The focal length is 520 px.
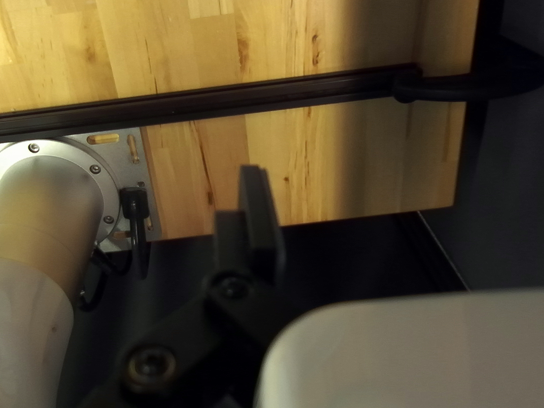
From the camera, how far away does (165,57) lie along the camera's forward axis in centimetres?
42.0

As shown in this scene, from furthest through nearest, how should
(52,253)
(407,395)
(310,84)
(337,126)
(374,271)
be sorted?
(374,271) → (337,126) → (310,84) → (52,253) → (407,395)

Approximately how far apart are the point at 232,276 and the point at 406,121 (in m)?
0.405

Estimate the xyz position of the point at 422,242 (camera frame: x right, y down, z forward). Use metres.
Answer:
(0.192, 0.049, 0.712)

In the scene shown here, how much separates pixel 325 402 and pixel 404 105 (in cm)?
43.3

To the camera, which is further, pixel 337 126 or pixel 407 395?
pixel 337 126

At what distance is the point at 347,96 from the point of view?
17.74 inches

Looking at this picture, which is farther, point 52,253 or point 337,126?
point 337,126

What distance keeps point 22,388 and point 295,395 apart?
0.250 meters

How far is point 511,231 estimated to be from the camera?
591mm

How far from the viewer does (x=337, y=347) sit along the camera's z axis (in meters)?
0.074

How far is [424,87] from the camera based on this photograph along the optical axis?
42.7cm

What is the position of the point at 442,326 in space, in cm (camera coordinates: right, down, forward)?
(2.4, 1.7, 7.8)

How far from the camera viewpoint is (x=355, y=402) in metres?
0.068

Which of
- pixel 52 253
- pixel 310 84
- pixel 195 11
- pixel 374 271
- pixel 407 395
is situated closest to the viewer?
pixel 407 395

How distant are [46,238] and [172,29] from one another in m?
0.191

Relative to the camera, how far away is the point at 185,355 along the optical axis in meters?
0.094

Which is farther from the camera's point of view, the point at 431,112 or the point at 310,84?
the point at 431,112

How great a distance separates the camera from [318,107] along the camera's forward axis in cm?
46.1

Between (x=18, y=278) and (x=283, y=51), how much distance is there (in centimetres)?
26.8

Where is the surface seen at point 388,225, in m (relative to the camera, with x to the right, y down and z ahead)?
(0.150, 0.028, 0.713)

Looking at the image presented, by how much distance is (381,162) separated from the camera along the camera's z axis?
0.502 metres
